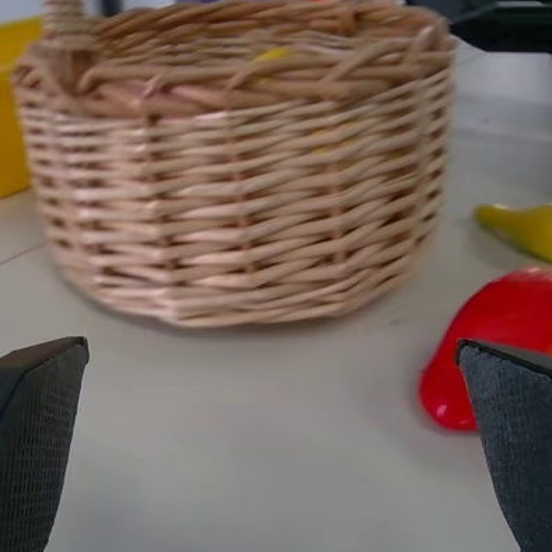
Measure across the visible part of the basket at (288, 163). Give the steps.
Real size ≈ 17.6 cm
Edge pixels: (25, 147), (443, 173)
Size in pixels = √((443 − 25)² + (173 − 147)²) = 419 px
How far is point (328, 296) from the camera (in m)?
0.226
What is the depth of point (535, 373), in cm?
7.8
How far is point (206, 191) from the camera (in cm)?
20.1
